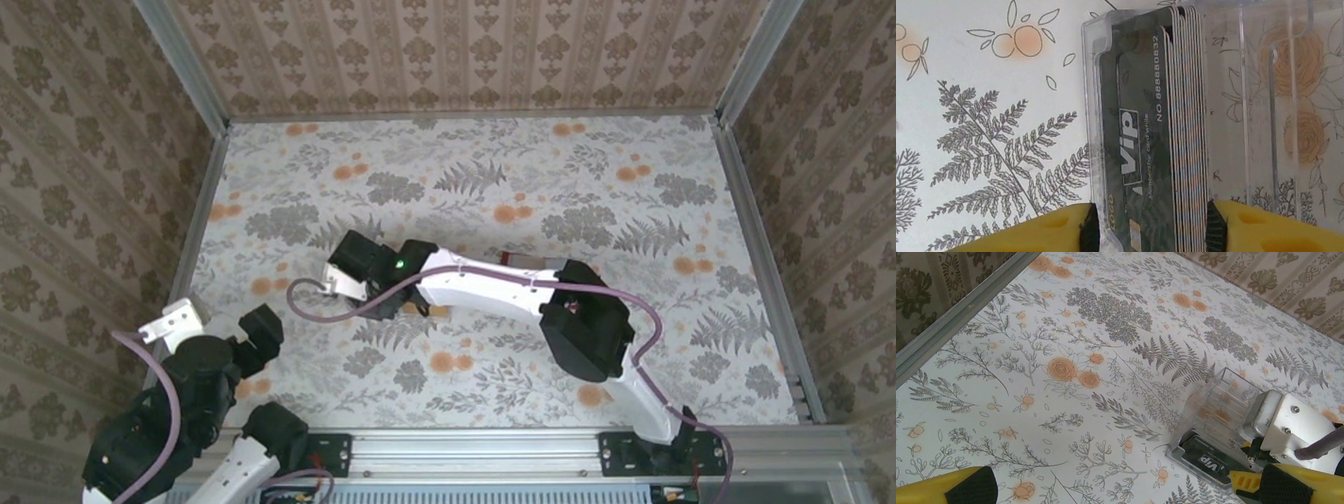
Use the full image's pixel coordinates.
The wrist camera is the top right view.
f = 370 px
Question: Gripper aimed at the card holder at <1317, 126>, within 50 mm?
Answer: No

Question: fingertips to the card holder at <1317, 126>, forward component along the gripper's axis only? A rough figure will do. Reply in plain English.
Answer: The along-axis distance from the fingertips to the card holder at <1317, 126> works out to 10 cm.

